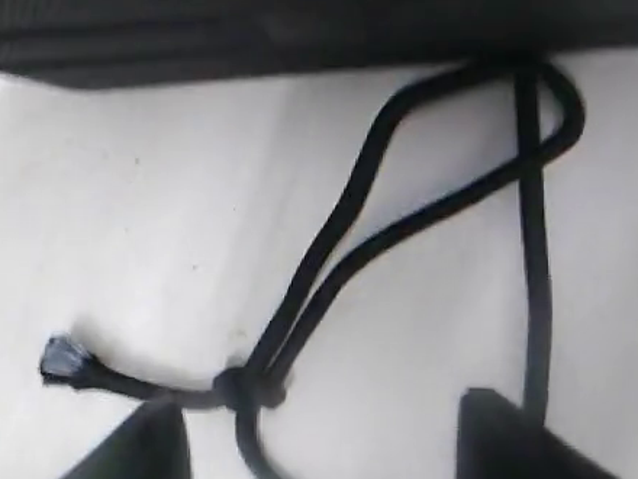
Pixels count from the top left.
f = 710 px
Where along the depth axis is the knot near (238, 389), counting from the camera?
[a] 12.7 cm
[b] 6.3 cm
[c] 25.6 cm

c

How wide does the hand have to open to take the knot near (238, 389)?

1.4 cm

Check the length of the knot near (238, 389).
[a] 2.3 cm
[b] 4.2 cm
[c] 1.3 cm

a

